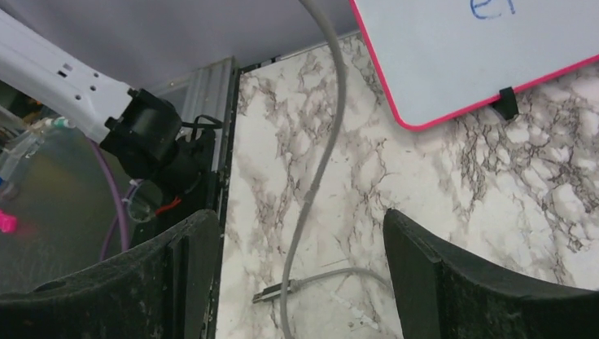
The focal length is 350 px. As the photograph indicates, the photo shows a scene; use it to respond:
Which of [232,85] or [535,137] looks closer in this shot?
[535,137]

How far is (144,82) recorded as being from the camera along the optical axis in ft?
2.42

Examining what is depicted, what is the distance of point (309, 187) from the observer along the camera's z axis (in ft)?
1.45

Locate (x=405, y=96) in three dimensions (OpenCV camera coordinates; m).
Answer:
(0.121, -0.083, 0.399)

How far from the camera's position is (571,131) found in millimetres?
355

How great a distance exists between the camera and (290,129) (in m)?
0.52

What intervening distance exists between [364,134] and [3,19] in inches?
15.74

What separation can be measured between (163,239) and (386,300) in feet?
0.89

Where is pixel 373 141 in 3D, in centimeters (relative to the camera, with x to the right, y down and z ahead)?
(9.4, -3.6, 44.7)

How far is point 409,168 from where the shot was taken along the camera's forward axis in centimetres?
40.3

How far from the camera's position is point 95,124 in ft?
1.26

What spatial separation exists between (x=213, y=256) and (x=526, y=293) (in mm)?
114

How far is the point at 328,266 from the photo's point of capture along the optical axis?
37.0 centimetres

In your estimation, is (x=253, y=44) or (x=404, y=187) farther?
(x=253, y=44)

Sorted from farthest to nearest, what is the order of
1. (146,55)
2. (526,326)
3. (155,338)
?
1. (146,55)
2. (155,338)
3. (526,326)

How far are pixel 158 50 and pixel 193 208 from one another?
1.193 feet

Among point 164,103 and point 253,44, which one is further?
point 253,44

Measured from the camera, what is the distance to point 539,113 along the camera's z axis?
38.0 centimetres

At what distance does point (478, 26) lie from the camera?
37.5 centimetres

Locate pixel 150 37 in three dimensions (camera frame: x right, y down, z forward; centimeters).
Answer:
(-27.4, -24.3, 66.0)

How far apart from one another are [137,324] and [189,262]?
3.3 centimetres

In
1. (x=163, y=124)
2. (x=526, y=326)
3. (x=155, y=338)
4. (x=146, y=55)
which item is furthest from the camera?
(x=146, y=55)

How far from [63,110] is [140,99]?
0.08 meters
